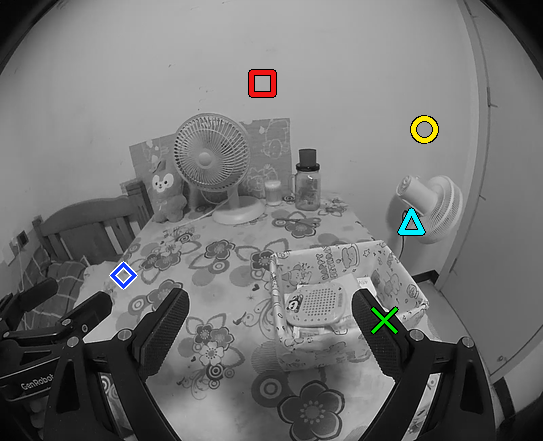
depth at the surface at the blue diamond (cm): 44
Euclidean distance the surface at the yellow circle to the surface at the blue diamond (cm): 120
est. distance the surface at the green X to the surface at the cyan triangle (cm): 80
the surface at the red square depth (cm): 55
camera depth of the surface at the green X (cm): 8
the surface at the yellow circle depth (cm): 64
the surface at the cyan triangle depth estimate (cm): 69
